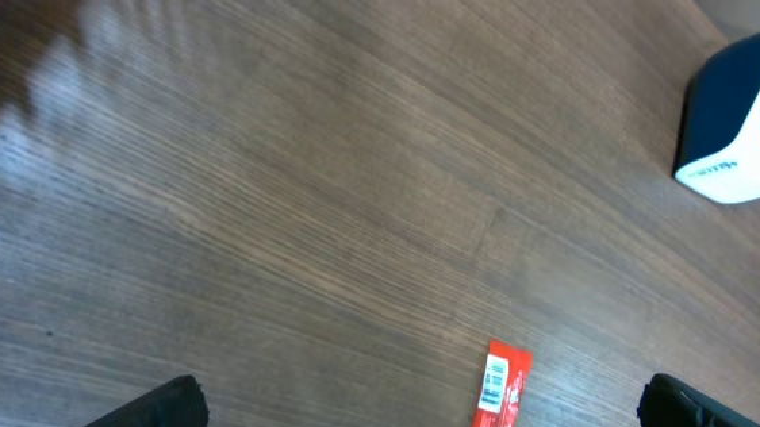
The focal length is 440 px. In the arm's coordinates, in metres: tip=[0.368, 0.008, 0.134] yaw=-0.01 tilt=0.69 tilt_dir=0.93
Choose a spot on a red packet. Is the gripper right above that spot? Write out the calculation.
Red packet: at (510, 360)
Spot straight below the gripper: (297, 330)
Gap right in the picture ≈ 0.135 m
Gap up in the picture ≈ -0.025 m
Picture right, in the arm's axes = (cos(yaw), sin(yaw)) = (cos(-0.01), sin(-0.01)) = (1.000, -0.010)
Picture up, in the arm's axes = (-sin(yaw), cos(yaw)) = (0.010, 1.000)
Move = gap right * picture right + gap up * picture up = 0.135 * (1.000, -0.010) + (-0.025) * (0.010, 1.000) = (0.135, -0.026) m
Target = tip + move = (0.368, 0.008) + (0.135, -0.026) = (0.503, -0.018) m
Distance to move = sqrt(0.135^2 + (-0.026)^2) = 0.137 m
Lined up (within 0.02 m)? 0.137 >= 0.02, so no
